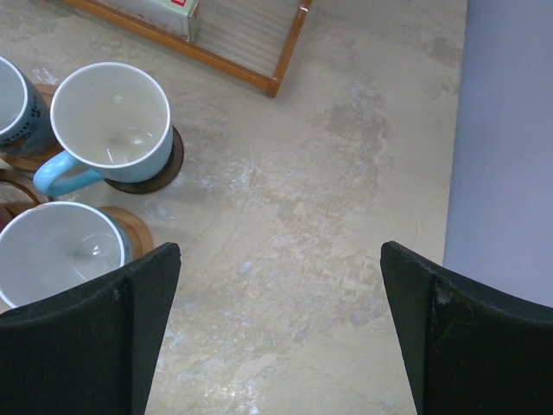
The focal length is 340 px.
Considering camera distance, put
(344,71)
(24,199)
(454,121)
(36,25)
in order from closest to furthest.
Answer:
(24,199), (36,25), (344,71), (454,121)

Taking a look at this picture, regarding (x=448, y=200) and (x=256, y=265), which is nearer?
(x=256, y=265)

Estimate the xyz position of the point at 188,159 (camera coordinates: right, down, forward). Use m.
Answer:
(-0.102, -0.057, 0.369)

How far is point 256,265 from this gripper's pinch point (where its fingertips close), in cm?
22.9

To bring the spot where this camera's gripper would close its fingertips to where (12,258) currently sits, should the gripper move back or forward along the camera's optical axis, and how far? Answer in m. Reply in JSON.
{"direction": "forward", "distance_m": 0.082}

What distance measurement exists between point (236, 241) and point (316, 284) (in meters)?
0.104

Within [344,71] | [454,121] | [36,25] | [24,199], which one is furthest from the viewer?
[454,121]

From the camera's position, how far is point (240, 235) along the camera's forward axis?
1.222ft

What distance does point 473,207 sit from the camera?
1.408 feet

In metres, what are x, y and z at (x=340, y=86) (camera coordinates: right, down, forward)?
(0.074, -0.159, 0.428)

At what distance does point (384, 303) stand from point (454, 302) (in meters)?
0.339

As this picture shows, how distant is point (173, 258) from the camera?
0.460ft

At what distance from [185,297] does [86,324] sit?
28.3cm

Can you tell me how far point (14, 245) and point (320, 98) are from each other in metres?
0.340

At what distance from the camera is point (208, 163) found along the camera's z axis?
1.226ft

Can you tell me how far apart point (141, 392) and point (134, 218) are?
261 millimetres

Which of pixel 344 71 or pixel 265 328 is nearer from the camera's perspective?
pixel 265 328

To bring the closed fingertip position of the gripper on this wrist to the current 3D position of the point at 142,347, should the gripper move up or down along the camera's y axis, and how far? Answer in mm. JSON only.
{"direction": "down", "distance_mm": 28}

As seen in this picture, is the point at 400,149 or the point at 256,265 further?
the point at 400,149

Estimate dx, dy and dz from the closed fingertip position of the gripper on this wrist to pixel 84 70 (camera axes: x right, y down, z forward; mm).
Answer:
(-145, -120, 98)

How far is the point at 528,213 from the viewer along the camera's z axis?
36.2 centimetres

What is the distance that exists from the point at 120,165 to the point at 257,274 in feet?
0.606

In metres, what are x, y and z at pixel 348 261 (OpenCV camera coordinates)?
(0.078, 0.058, 0.400)

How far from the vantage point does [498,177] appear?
40.7cm

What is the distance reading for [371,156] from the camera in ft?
1.396

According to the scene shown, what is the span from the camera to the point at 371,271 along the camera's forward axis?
15.97 inches

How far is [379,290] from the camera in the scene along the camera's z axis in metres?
0.405
